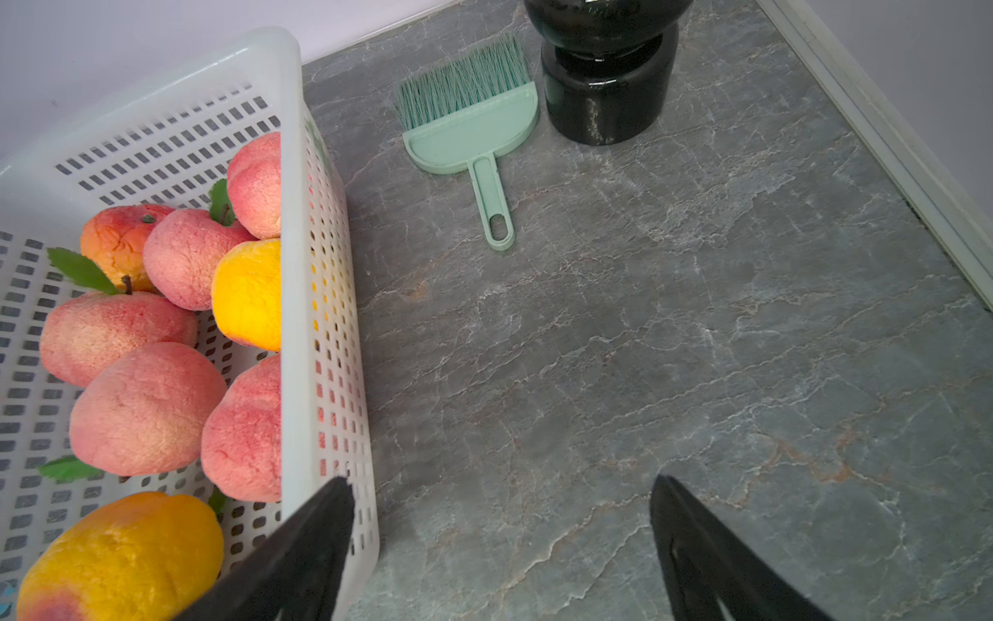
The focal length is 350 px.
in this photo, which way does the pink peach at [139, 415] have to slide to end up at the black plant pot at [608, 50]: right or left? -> Right.
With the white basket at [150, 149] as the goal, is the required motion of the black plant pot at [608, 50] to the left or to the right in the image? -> Left.
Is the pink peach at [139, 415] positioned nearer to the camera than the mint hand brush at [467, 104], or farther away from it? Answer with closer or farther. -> Closer.
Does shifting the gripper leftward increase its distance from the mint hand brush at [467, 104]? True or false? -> False.
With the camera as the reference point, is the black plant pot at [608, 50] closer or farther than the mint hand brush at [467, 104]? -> Closer.
